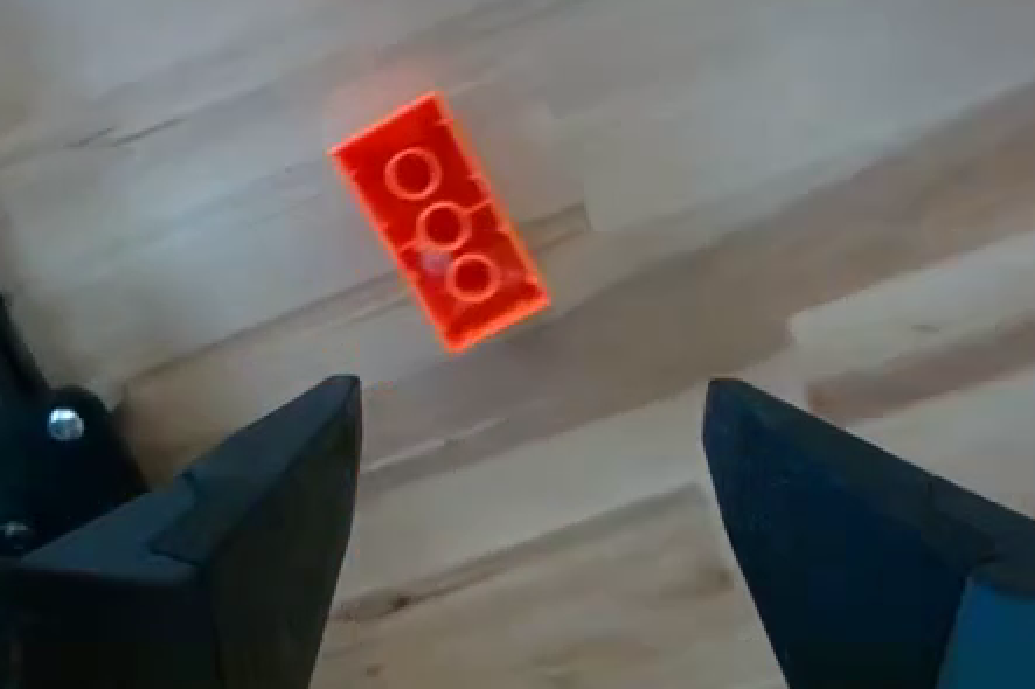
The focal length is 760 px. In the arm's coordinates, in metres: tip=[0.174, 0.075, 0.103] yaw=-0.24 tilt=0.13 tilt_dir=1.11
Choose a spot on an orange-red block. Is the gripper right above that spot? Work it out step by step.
Orange-red block: at (407, 164)
Spot straight below the gripper: (506, 276)
Gap right in the picture: about -0.026 m
Gap up in the picture: about 0.030 m
Picture right, in the arm's axes = (cos(yaw), sin(yaw)) = (cos(-0.24), sin(-0.24)) = (0.971, -0.238)
Picture up, in the arm's axes = (-sin(yaw), cos(yaw)) = (0.238, 0.971)
Move = gap right * picture right + gap up * picture up = -0.026 * (0.971, -0.238) + 0.030 * (0.238, 0.971) = (-0.018, 0.035) m
Target = tip + move = (0.174, 0.075) + (-0.018, 0.035) = (0.156, 0.110) m
Distance to move = sqrt((-0.018)^2 + 0.035^2) = 0.039 m
Lined up (within 0.02 m)? 0.039 >= 0.02, so no
